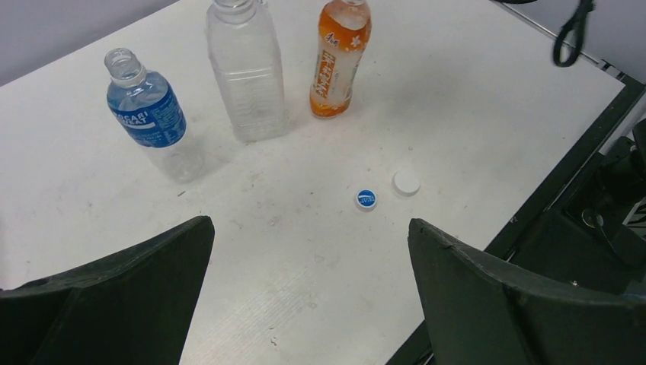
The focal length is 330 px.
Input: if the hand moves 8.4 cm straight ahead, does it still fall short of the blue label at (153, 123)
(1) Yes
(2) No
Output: (1)
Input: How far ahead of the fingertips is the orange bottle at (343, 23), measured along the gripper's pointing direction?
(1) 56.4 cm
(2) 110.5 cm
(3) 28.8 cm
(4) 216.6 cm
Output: (3)
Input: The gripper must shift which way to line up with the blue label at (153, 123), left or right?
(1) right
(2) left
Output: (2)
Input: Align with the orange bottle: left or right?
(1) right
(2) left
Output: (1)
